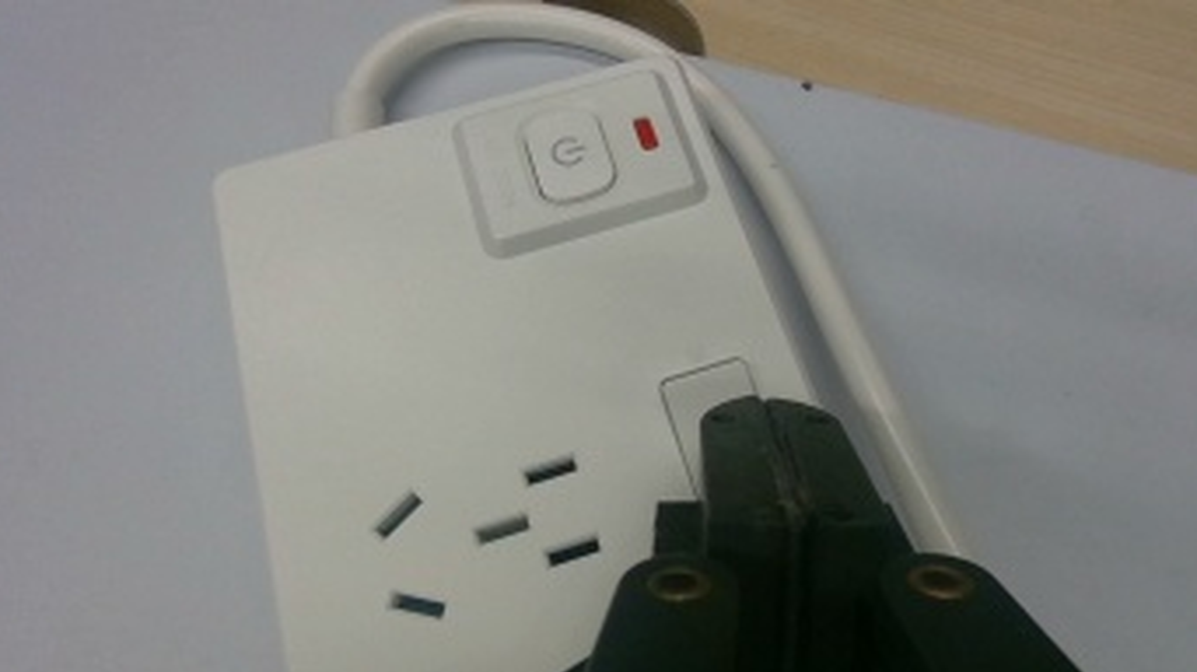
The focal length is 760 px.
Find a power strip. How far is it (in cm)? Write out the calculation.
Pixel: (502, 302)
Opposite edges: (262, 475), (785, 332)
Size in the image = sqrt((785 - 262)^2 + (475 - 332)^2) = 542 px
Physical size ≈ 8.3 cm
Depth = focal length * physical size / size in the image = 760 * 8.3 / 542 = 11.6 cm
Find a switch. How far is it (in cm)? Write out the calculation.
Pixel: (558, 134)
Opposite edges: (535, 166), (604, 143)
Size in the image = sqrt((604 - 535)^2 + (166 - 143)^2) = 73 px
Physical size ≈ 1.2 cm
Depth = focal length * physical size / size in the image = 760 * 1.2 / 73 = 12.5 cm
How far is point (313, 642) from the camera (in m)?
0.107
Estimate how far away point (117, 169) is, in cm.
16.0
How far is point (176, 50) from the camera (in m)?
0.169
